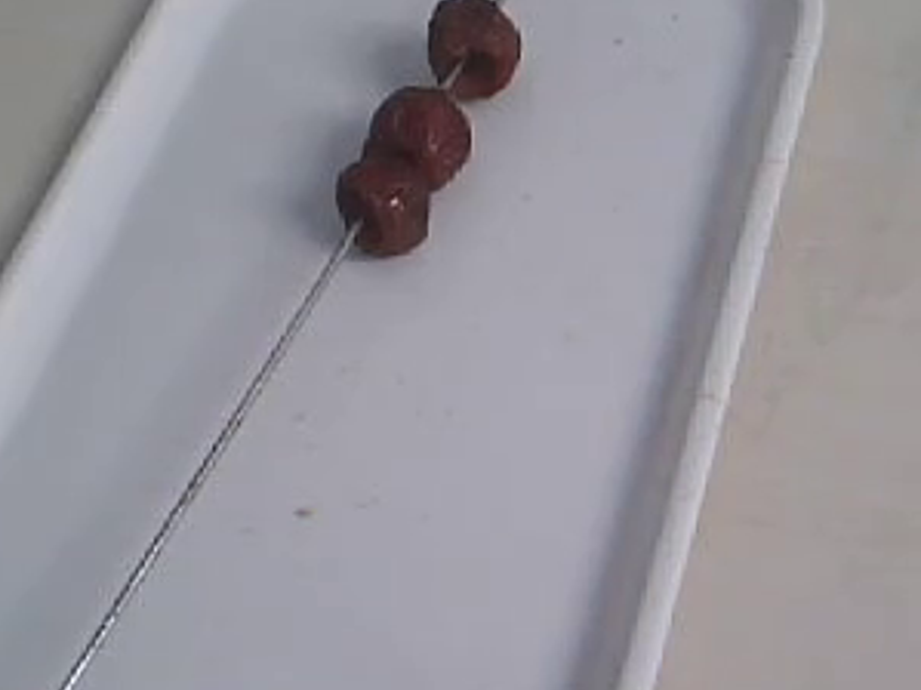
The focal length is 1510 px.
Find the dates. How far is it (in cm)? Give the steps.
Pixel: (423, 133)
Edge pixels: (379, 111), (471, 155)
Size in the image = √((471 - 379)² + (155 - 111)²) = 102 px
Actual size ≈ 2.5 cm
Depth = focal length · actual size / size in the image = 1510 · 2.5 / 102 = 37.0 cm
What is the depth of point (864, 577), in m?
0.312
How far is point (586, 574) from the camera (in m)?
0.324
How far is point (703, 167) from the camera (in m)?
0.376
